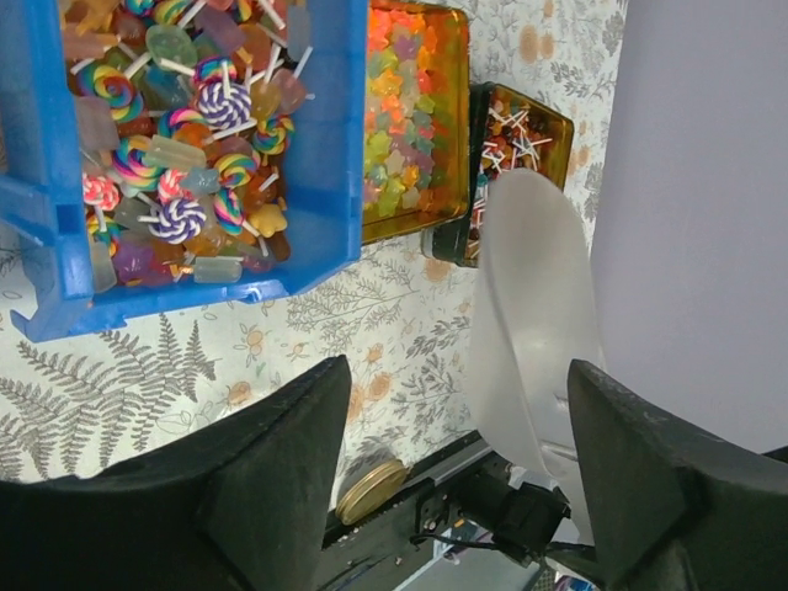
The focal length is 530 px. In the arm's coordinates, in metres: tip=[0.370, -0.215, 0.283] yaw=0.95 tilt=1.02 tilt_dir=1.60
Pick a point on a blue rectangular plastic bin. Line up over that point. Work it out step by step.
Blue rectangular plastic bin: at (33, 196)
Going straight down, the gripper lands at: (121, 248)
Offset right in the picture ≈ -0.047 m
Offset up in the picture ≈ 0.038 m
Picture right, in the arm's axes = (cos(yaw), sin(yaw)) = (cos(0.95), sin(0.95)) = (0.582, 0.813)
Picture up, in the arm's axes = (-sin(yaw), cos(yaw)) = (-0.813, 0.582)
Move = offset right × picture right + offset up × picture up = -0.047 × (0.582, 0.813) + 0.038 × (-0.813, 0.582) = (-0.058, -0.016) m
Target = tip + move = (0.370, -0.215) + (-0.058, -0.016) = (0.312, -0.231) m
Length of the move = √((-0.058)² + (-0.016)²) = 0.060 m
Lined up before the move (within 0.02 m)? 0.060 ≥ 0.02, so no
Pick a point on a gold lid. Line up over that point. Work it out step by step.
Gold lid: at (369, 493)
Going straight down, the gripper lands at: (121, 248)
Offset right in the picture ≈ 0.184 m
Offset up in the picture ≈ -0.290 m
Picture right, in the arm's axes = (cos(yaw), sin(yaw)) = (cos(0.95), sin(0.95)) = (0.582, 0.813)
Picture up, in the arm's axes = (-sin(yaw), cos(yaw)) = (-0.813, 0.582)
Move = offset right × picture right + offset up × picture up = 0.184 × (0.582, 0.813) + (-0.290) × (-0.813, 0.582) = (0.343, -0.019) m
Target = tip + move = (0.370, -0.215) + (0.343, -0.019) = (0.713, -0.234) m
Length of the move = √(0.343² + (-0.019)²) = 0.344 m
Lined up before the move (within 0.02 m)? 0.344 ≥ 0.02, so no
